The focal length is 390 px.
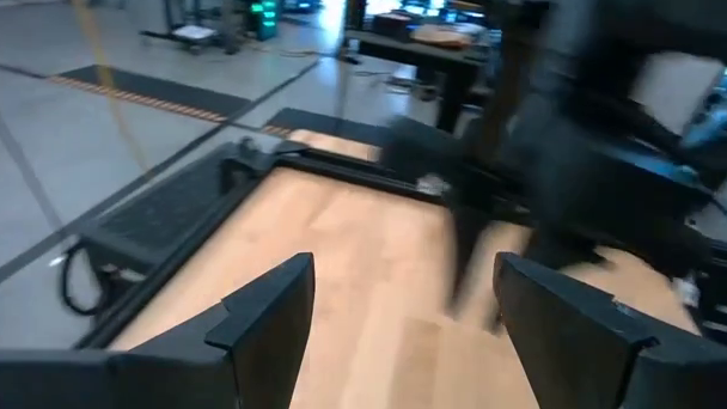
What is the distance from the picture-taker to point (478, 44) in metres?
1.24

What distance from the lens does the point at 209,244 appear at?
0.56 metres

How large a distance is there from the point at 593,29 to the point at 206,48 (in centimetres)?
491.7

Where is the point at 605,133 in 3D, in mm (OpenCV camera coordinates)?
(112, -33, 176)

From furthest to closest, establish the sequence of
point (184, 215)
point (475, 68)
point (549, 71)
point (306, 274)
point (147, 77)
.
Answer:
point (147, 77) > point (475, 68) > point (184, 215) > point (549, 71) > point (306, 274)

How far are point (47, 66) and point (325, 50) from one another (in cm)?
281.0

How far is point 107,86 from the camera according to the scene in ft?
10.39

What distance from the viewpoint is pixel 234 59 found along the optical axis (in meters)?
4.23

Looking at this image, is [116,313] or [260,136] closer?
[116,313]

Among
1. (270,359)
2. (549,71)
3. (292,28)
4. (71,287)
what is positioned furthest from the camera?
(292,28)

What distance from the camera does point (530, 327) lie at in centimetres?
8.7

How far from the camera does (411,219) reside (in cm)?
68.3

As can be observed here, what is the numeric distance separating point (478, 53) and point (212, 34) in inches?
160.73

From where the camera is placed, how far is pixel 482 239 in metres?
0.22

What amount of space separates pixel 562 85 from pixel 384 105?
3.54 metres

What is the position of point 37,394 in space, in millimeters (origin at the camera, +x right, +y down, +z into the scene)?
(-30, 18, 36)

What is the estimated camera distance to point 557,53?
19.0 cm

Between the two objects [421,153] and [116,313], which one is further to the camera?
[116,313]

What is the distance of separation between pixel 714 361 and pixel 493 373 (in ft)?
1.49

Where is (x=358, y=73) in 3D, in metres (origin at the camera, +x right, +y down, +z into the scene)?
(-0.058, -1.440, 4.286)

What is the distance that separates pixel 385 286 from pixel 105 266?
0.81 m

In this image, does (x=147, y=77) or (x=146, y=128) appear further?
(x=147, y=77)

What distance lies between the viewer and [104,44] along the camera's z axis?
4019 millimetres
